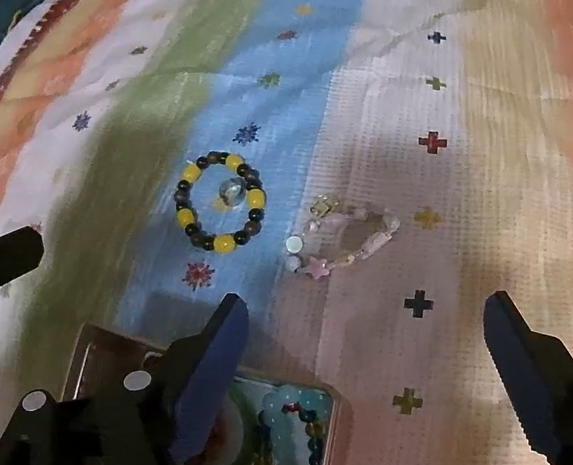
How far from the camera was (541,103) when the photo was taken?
24.7cm

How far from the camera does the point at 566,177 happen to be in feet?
0.720

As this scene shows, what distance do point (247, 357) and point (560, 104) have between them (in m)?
0.292

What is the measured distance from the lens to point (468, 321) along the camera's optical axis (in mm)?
202

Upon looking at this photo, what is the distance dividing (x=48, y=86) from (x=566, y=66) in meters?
0.580

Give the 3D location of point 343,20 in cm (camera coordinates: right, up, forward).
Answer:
(4.8, 20.4, 34.1)

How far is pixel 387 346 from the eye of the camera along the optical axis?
211mm

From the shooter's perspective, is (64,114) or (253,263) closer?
(253,263)

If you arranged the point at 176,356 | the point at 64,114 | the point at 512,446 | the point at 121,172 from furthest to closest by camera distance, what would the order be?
the point at 64,114, the point at 121,172, the point at 512,446, the point at 176,356

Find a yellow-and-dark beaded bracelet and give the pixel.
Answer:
(220, 209)

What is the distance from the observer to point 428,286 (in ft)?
0.712

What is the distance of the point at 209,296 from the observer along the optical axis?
253mm

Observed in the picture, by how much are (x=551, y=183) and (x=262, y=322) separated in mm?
210

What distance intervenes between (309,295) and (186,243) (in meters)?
0.097

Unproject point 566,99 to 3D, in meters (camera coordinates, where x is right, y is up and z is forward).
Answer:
(0.217, 0.105, 0.243)

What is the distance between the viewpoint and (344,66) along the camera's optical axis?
0.307 m

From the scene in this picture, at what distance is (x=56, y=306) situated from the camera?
0.271m

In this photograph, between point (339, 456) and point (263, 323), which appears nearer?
point (339, 456)
